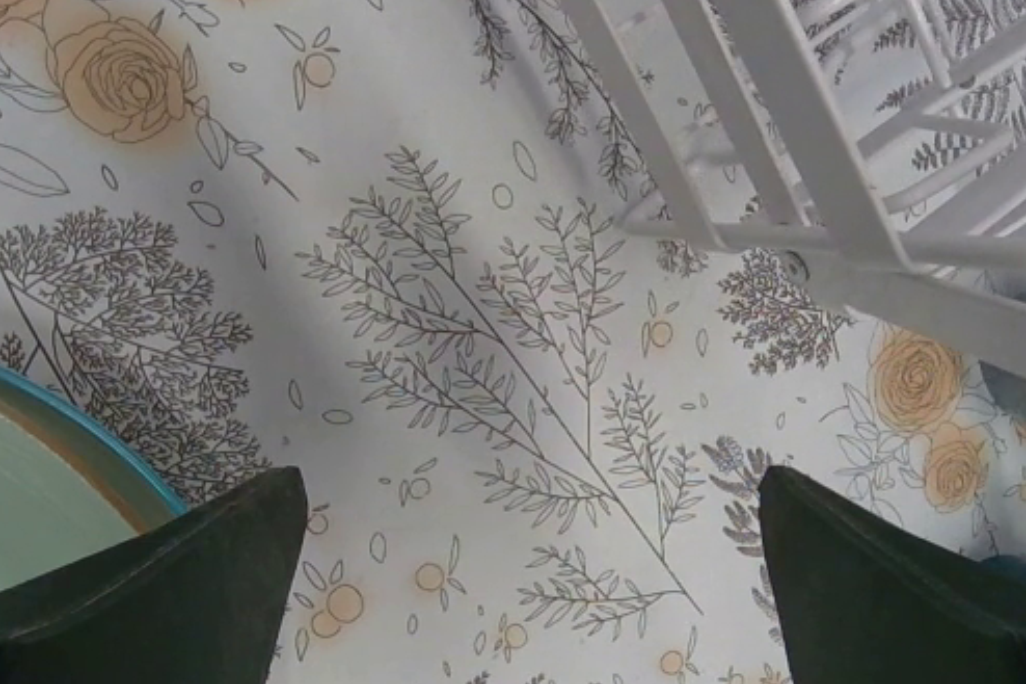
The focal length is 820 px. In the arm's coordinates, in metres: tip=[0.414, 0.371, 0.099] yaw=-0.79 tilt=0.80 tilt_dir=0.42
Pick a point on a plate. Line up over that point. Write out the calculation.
Plate: pixel (25, 408)
Going straight down, the gripper lands at: (436, 413)
Gap right in the picture ≈ -0.092 m
Gap up in the picture ≈ 0.011 m
Picture right, in the arm's axes = (cos(yaw), sin(yaw)) = (cos(-0.79), sin(-0.79)) = (0.704, -0.710)
Picture up, in the arm's axes = (-sin(yaw), cos(yaw)) = (0.710, 0.704)
Move = gap right · picture right + gap up · picture up = -0.092 · (0.704, -0.710) + 0.011 · (0.710, 0.704) = (-0.057, 0.073) m
New position = tip + move = (0.414, 0.371) + (-0.057, 0.073) = (0.357, 0.444) m
Length of the move = √((-0.057)² + 0.073²) = 0.093 m
Already lined up (within 0.02 m)? 0.093 ≥ 0.02, so no
